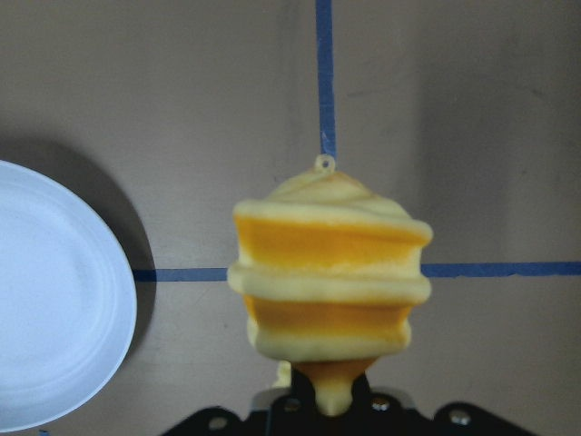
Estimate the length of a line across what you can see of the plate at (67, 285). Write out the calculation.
Real span ~ 16.3 cm
Edges: (68, 190), (68, 412)
Apparent span = 412 - 190 = 222 px
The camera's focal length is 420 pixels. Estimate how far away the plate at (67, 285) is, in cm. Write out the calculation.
Distance from the camera = focal length * real span / apparent span = 420 * 16.3 / 222 = 30.8 cm
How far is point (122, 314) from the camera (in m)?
0.302
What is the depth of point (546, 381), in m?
0.303
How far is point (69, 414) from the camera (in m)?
0.349
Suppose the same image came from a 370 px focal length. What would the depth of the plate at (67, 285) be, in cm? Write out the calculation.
Distance from the camera = focal length * real span / apparent span = 370 * 16.3 / 222 = 27.2 cm
